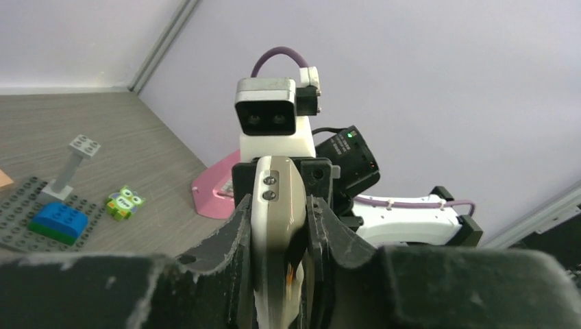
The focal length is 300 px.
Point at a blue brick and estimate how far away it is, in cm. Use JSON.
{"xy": [57, 217], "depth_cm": 42.8}
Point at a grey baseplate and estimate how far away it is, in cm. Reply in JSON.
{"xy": [20, 207], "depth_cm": 44.0}
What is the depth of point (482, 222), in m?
0.760
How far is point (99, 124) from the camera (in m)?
0.687
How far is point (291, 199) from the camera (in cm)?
11.2
